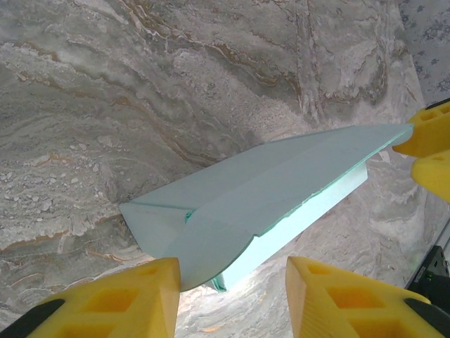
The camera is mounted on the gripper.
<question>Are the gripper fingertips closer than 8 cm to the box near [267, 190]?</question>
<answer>yes</answer>
